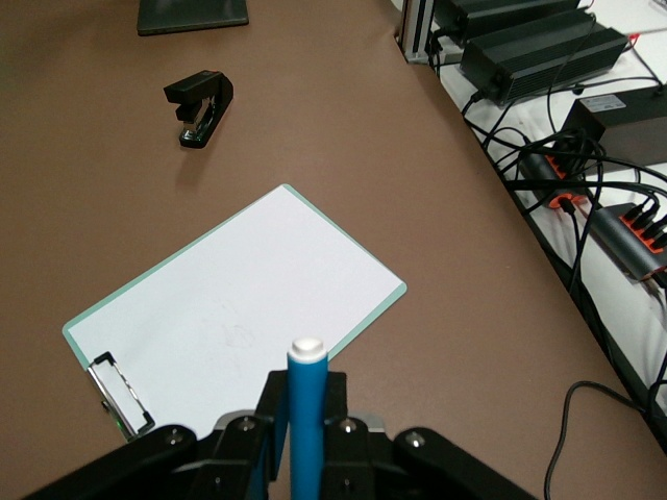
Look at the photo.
distance camera pixel (455, 150)
No need to be exact. 0.58 m.
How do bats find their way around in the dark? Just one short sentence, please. Many bats use echolocation, making calls and listening for the echoes.
Of pixel (67, 157) and pixel (425, 465), which one is farther from the camera? Pixel (67, 157).
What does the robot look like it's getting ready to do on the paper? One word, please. Drawing
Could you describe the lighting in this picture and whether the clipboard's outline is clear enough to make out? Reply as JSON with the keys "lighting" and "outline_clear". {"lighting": "dim indoor", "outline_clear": true}
Let me know the depth of pixel (233, 157). No need to be exact. 0.58 m.
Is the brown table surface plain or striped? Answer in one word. Plain
Next: the black stapler at (200, 102) or the blue marker at (306, 417), which is closer to the camera? The blue marker.
